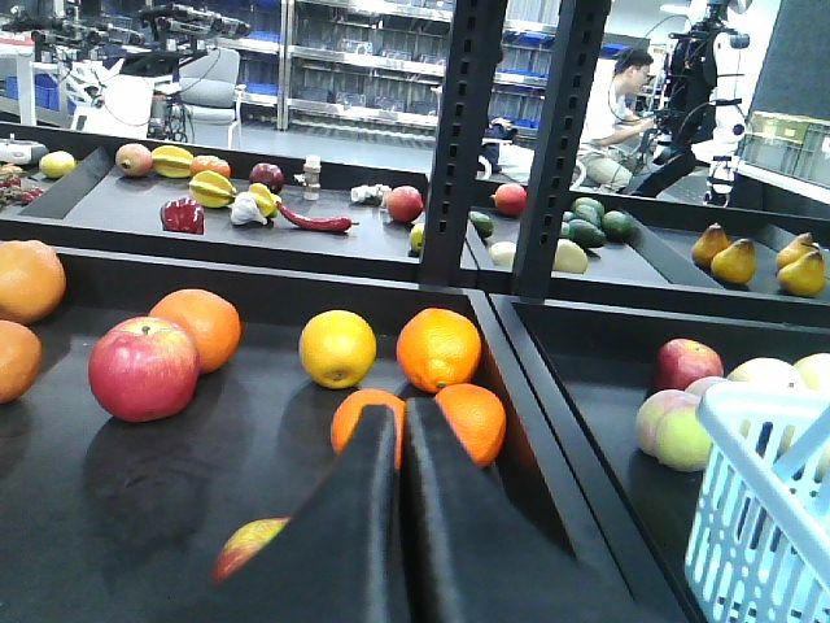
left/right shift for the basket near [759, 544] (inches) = right: 8.7
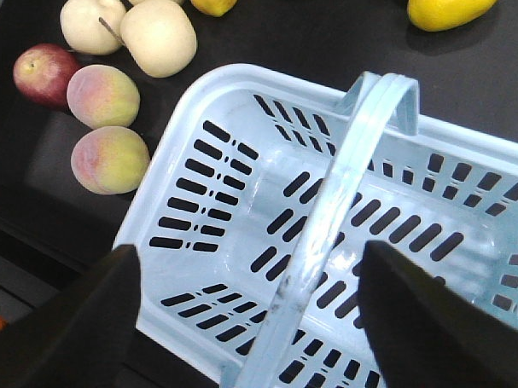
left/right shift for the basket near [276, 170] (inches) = right: 1.2
